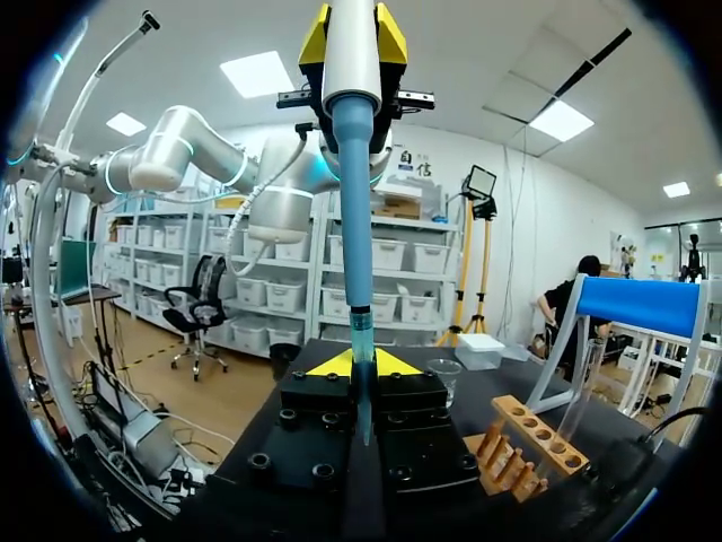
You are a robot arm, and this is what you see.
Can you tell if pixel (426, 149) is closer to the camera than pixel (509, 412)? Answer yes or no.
no
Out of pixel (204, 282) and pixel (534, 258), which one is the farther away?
pixel (534, 258)
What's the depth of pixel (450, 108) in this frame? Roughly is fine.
2.0 m
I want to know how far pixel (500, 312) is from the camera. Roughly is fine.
2.3 m
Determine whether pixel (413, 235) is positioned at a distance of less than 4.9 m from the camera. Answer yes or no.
yes
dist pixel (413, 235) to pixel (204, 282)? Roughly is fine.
2.0 m
